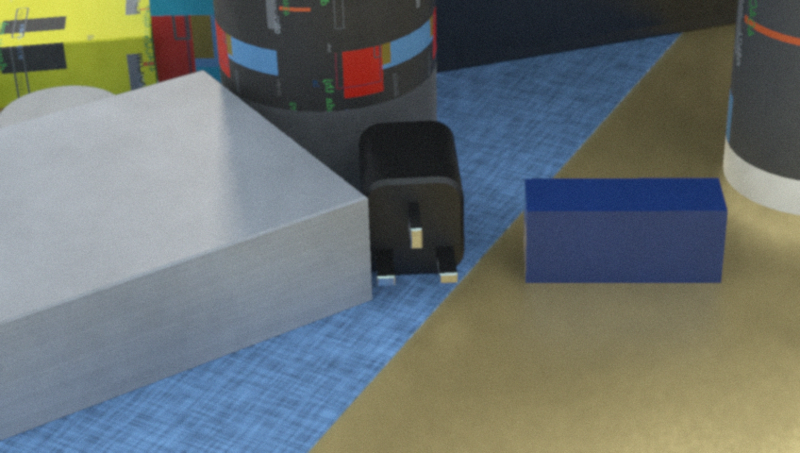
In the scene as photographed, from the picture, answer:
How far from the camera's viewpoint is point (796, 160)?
23.33 inches

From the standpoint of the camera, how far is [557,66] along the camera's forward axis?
28.35 inches

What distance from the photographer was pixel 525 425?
0.498m

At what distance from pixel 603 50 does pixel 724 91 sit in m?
0.065

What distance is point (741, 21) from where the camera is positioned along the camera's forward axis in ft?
1.947

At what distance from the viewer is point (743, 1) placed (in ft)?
1.929

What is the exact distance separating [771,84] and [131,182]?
0.784 ft

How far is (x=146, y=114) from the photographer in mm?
594

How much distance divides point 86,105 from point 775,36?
0.262 meters

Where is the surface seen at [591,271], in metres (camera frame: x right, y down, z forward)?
(0.069, 0.016, 0.564)

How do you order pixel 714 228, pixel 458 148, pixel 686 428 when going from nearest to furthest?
pixel 686 428
pixel 714 228
pixel 458 148

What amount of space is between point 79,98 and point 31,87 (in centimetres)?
5.9

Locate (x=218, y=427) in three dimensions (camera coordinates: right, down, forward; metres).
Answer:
(-0.058, 0.064, 0.499)

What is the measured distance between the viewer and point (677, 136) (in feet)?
2.169

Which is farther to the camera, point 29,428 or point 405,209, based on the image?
point 405,209

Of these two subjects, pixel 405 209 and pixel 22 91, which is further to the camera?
pixel 22 91

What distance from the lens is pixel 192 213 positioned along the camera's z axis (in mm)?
529
